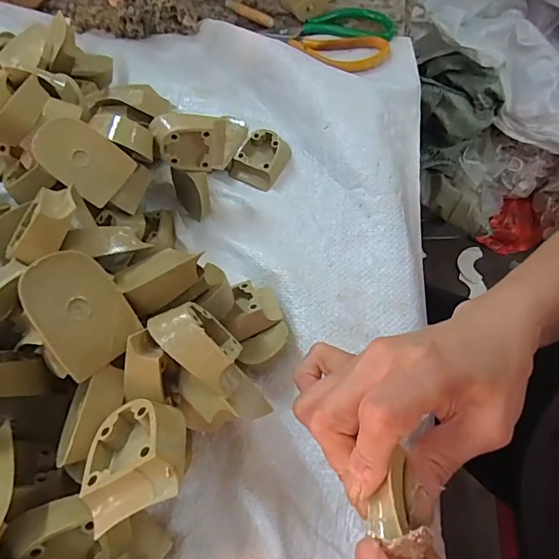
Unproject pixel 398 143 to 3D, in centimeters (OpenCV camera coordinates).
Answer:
(11.2, -12.7, 40.8)

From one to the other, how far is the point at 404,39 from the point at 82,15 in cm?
37.0

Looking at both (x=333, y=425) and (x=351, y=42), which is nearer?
(x=333, y=425)

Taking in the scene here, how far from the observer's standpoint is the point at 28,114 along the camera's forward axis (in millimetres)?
320

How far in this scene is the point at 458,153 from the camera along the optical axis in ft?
3.18

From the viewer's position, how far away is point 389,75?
0.45 m

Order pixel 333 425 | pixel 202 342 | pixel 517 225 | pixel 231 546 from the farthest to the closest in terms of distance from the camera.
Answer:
1. pixel 517 225
2. pixel 231 546
3. pixel 202 342
4. pixel 333 425

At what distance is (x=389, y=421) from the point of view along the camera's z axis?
167mm

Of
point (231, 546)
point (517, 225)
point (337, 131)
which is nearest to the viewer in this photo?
point (231, 546)

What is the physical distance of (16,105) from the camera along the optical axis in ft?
1.03

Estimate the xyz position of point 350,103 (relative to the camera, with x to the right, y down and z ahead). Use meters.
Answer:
(0.066, -0.162, 0.405)

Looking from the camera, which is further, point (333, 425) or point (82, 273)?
point (82, 273)

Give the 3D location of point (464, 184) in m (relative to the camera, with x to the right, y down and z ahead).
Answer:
(0.432, -0.222, 1.010)

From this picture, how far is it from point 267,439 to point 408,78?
38.4 centimetres

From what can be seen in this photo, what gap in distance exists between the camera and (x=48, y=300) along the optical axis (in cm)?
21.4

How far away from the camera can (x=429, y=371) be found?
0.18 m

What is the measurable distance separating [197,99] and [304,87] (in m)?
0.11

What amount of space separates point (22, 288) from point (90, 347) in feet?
0.13

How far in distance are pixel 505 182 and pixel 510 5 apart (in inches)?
15.45

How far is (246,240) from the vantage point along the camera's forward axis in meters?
0.36

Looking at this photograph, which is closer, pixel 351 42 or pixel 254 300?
pixel 254 300

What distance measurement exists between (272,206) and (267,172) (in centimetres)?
3.1

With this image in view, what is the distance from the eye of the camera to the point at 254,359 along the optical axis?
0.959 feet
